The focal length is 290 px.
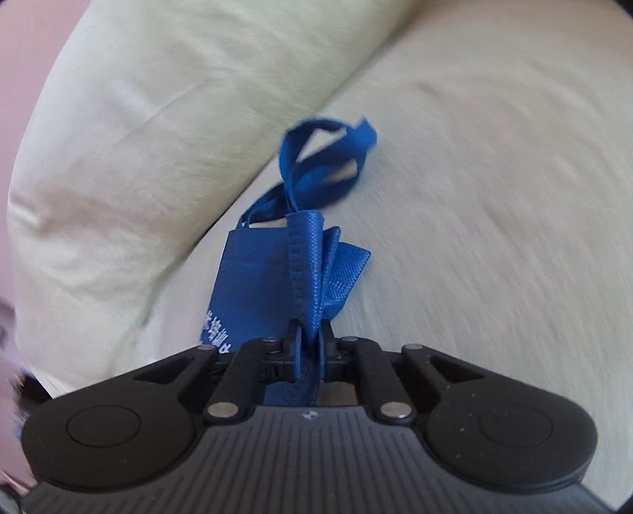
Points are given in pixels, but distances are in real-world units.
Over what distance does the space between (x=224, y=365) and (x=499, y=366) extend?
9.8 cm

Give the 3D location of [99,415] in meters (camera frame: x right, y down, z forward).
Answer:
(-0.045, 0.035, 0.045)

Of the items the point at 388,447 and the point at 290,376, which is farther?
the point at 290,376

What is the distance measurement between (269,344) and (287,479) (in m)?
0.060

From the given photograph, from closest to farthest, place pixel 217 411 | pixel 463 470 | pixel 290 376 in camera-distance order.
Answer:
pixel 463 470
pixel 217 411
pixel 290 376

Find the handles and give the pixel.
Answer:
[321,165]

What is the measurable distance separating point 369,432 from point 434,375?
0.090 feet

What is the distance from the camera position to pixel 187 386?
63 millimetres

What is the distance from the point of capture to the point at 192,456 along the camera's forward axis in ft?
0.133

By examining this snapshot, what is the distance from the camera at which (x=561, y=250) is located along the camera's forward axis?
0.085 meters

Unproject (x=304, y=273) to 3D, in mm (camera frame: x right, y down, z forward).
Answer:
(-2, 8, 122)

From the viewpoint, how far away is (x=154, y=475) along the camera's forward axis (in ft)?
0.111

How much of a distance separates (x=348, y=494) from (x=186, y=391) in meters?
0.046

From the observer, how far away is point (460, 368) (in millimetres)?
70

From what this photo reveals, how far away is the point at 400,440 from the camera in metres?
0.046

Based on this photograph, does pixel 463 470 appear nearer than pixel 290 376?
Yes

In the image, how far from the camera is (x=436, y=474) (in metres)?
0.036

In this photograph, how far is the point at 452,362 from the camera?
0.242 ft
